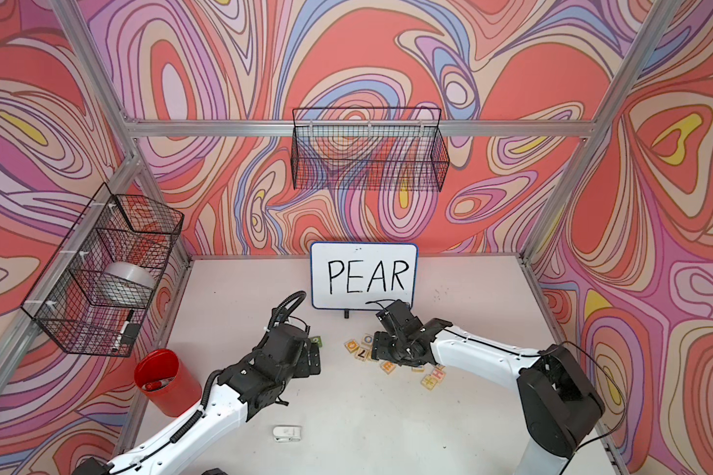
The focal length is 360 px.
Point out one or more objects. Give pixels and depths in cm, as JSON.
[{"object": "red plastic cup", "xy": [160, 374], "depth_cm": 80.4}, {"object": "white tape roll in basket", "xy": [137, 284], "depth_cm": 71.3}]
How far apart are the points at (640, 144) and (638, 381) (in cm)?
52.5
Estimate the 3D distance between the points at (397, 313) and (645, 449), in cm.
63.8
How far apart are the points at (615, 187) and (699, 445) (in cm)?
57.0
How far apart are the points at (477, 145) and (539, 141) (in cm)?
16.3
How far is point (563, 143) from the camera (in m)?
0.96
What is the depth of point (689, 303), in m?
0.68
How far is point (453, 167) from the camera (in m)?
1.02
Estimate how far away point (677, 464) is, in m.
0.71
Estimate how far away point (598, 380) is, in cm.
94.0
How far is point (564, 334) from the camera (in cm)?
107.7
